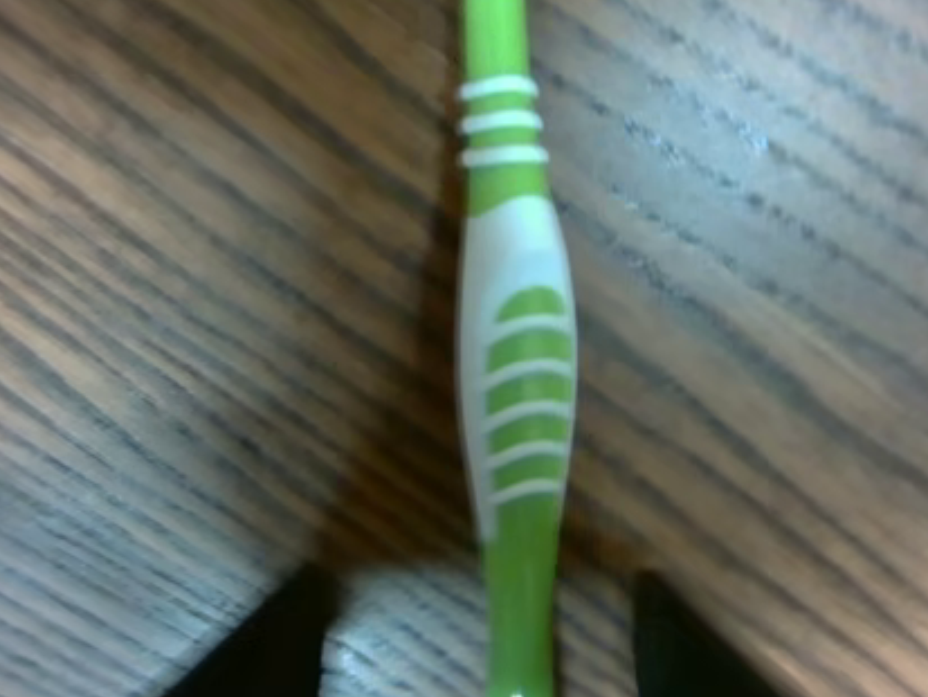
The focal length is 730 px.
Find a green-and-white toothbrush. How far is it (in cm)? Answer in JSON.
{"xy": [517, 300], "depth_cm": 7.9}
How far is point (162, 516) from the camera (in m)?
0.094
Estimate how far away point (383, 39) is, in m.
0.082
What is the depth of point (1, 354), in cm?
8.9
